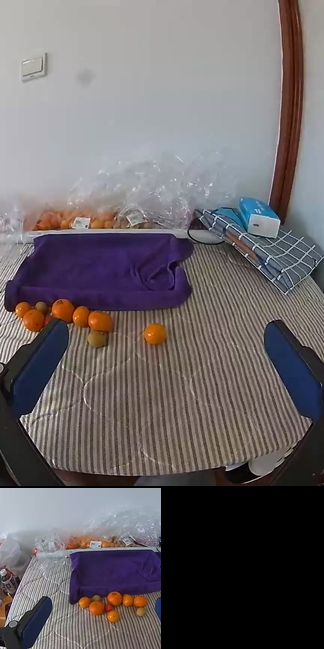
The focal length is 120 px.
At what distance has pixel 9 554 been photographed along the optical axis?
568 mm

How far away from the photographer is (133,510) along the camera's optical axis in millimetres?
550

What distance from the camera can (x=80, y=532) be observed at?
63.4 cm

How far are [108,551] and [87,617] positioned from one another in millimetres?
299

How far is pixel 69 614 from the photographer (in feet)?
1.113

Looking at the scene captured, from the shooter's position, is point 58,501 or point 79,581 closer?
point 79,581

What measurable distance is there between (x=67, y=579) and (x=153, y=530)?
43.8 cm

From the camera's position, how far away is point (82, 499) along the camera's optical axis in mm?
552

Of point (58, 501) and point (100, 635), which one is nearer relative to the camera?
point (100, 635)

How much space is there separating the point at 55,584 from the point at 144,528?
479mm

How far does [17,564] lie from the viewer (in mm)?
627

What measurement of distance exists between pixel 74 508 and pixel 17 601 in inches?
19.51

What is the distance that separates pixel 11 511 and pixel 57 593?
1.793 ft

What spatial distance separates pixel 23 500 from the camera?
0.551m

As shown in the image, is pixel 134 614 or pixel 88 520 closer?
pixel 134 614

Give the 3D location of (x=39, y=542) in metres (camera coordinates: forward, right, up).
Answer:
(0.533, -0.189, 0.112)

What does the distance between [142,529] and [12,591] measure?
693 mm

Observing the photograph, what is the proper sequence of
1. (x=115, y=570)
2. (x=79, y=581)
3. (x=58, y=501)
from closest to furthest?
(x=79, y=581), (x=115, y=570), (x=58, y=501)

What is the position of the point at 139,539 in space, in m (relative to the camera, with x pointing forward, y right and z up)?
(0.524, 0.275, 0.135)

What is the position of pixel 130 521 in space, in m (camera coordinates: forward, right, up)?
(0.558, 0.249, 0.237)

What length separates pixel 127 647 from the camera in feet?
0.777

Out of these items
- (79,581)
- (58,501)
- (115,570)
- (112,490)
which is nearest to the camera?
(79,581)

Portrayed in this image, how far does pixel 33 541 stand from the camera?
0.692 m
